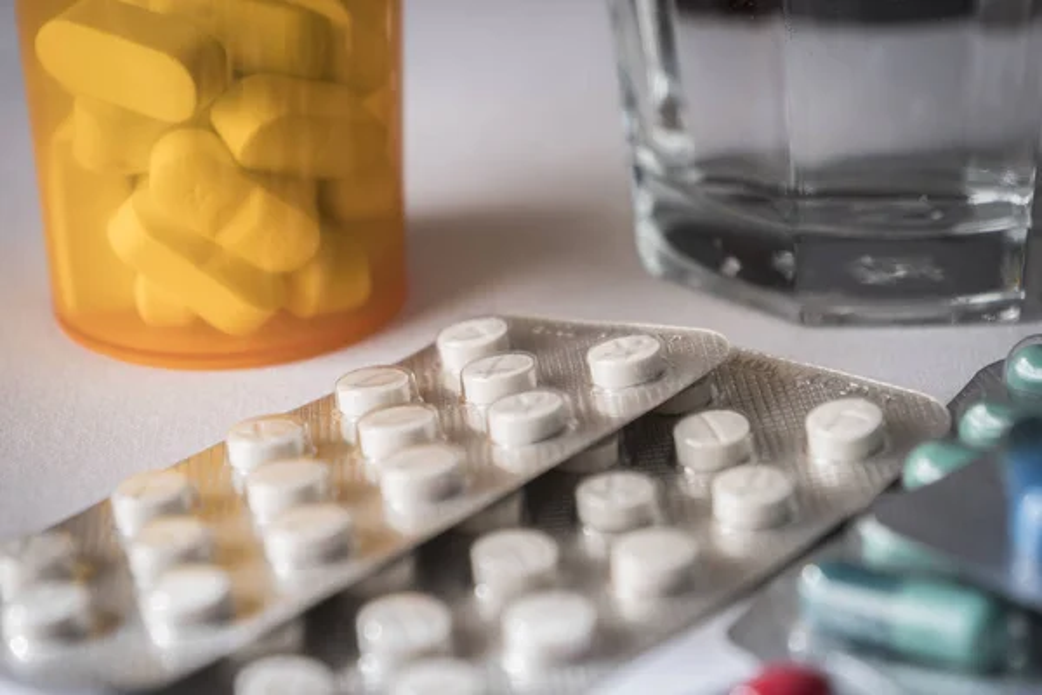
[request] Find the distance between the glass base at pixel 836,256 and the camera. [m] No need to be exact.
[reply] 0.26
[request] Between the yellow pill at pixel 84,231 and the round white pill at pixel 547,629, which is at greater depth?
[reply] yellow pill
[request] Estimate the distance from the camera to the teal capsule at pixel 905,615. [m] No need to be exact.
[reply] 0.20
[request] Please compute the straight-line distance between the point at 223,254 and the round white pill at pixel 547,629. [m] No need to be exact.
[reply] 0.07
